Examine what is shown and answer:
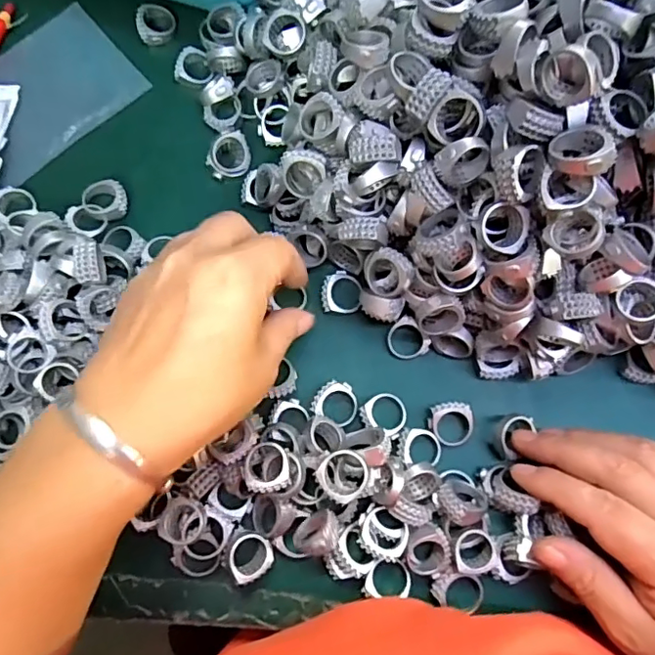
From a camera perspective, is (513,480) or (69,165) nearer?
(513,480)

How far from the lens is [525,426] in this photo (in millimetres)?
288

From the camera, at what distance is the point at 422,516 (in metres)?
0.27

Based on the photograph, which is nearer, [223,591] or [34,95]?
[223,591]

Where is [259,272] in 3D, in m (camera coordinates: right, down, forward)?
(-0.028, -0.022, 0.220)

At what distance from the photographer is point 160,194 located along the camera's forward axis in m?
0.33

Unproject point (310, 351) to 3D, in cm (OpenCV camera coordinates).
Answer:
(-1.0, 1.4, 30.6)

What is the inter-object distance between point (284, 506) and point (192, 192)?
0.19 meters

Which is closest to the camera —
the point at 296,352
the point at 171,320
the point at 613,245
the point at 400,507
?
the point at 171,320

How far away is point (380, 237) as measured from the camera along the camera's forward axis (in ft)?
0.90

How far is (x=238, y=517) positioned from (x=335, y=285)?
0.442 feet

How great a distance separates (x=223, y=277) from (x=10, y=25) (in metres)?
0.27

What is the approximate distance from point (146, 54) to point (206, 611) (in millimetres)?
328

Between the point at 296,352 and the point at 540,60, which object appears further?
the point at 296,352

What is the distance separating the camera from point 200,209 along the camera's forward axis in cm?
32.3

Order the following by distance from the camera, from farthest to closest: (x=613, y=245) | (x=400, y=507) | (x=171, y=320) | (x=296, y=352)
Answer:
1. (x=296, y=352)
2. (x=400, y=507)
3. (x=613, y=245)
4. (x=171, y=320)

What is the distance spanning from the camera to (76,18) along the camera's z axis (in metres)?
0.35

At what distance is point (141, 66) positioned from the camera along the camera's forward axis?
33.9 centimetres

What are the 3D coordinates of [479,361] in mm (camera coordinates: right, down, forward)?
(83, 18, 296)

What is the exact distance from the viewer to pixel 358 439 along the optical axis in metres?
0.28

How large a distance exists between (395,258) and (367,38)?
0.11 m

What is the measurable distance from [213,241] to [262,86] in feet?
0.44

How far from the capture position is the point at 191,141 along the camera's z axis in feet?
1.08
